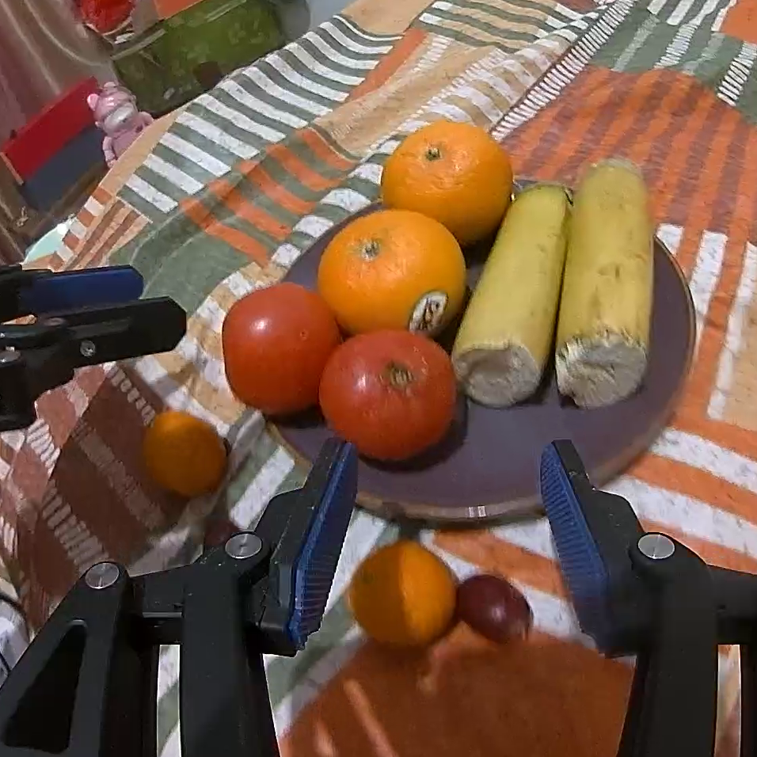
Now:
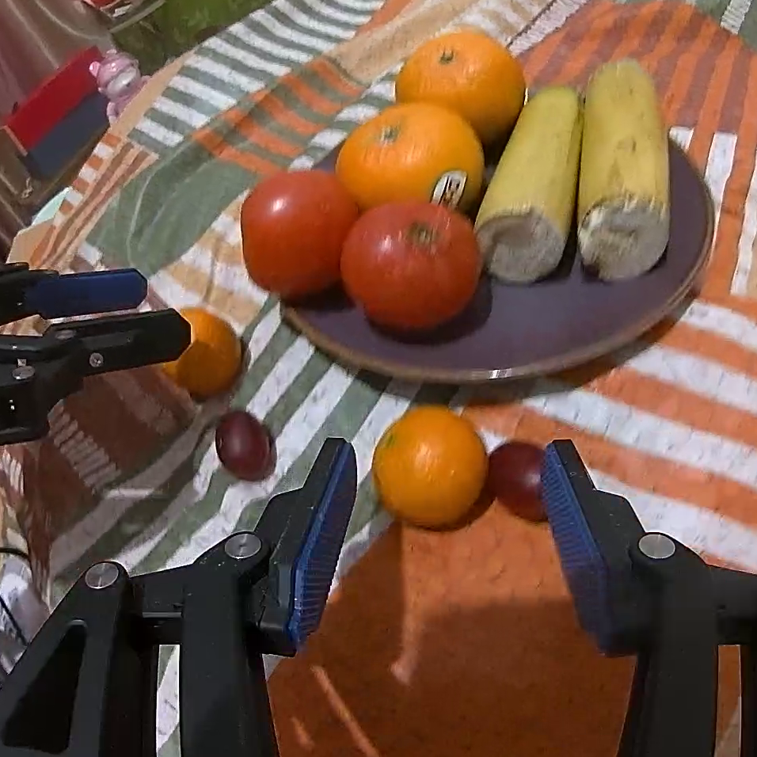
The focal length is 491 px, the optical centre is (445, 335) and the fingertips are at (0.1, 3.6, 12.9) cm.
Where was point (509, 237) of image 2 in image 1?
[486, 367]
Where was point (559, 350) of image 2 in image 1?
[528, 489]
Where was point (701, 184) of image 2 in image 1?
[687, 292]
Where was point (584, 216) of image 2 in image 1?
[562, 347]
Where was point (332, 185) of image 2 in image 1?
[312, 305]
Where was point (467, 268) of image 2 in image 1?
[442, 404]
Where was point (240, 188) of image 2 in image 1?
[226, 269]
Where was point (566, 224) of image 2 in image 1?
[544, 354]
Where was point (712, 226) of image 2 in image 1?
[693, 341]
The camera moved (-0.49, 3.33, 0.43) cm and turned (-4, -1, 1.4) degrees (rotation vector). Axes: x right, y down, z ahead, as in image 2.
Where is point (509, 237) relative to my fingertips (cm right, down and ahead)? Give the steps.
Same point in image 1: (486, 367)
Lens distortion: small
With the camera's turn undone = (486, 367) rotated by (4, 1, -1.4) degrees = (495, 332)
Parallax in y = 332 - 237 = 95 px
Pixels from centre = 332 - 335 = -3 px
Depth = (focal length * move down - pixels from centre * move ahead) / parallax = (491 * 3.33 - (-3) * 0.43) / 95 = (1635.03 - (-1.29)) / 95 = 1636.32 / 95 = 17.2 cm
Right of the camera = (x - centre x) * depth / focal length = (509 - 445) * 17.2 / 491 = 2.2 cm
Down from the camera = (y - centre y) * depth / focal length = (237 - 335) * 17.2 / 491 = -3.4 cm
From the fingertips = (right, down, depth) - fingertips = (2.2, -3.4, 17.2) - (0.1, 3.6, 12.9) = (2.1, -7.0, 4.3) cm
Between the fingers? no
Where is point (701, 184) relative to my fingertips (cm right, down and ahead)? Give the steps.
Same point in image 1: (687, 292)
Lens distortion: too large to triangulate
Estimated depth: about 18.0 cm
Right of the camera: about 10.8 cm
Down from the camera: about -6.4 cm
From the fingertips = (right, down, depth) - fingertips = (10.8, -6.4, 18.0) - (0.1, 3.6, 12.9) = (10.7, -10.0, 5.1) cm
Between the fingers? no
